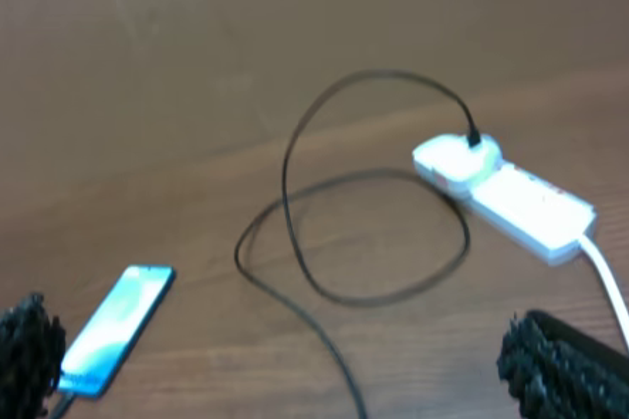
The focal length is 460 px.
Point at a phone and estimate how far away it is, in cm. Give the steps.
Pixel: (104, 343)
Opposite edges: (72, 392), (151, 266)
Span in pixels = √((151 - 72)² + (392 - 266)²) = 149 px
Actual span ≈ 15.6 cm
Distance from the camera = focal length · actual span / span in pixels = 460 · 15.6 / 149 = 48.2 cm
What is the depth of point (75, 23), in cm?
67.1
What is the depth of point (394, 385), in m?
0.364
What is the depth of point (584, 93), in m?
0.601
